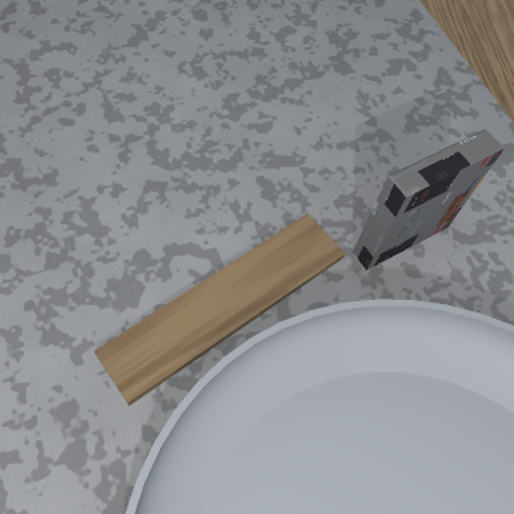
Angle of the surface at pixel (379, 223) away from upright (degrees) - 0°
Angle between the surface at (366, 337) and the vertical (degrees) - 57°
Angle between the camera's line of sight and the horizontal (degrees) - 61°
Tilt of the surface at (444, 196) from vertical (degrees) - 0°
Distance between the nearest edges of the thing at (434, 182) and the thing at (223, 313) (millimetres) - 5 mm
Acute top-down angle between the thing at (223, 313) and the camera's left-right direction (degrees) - 38°
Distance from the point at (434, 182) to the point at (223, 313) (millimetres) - 101 mm
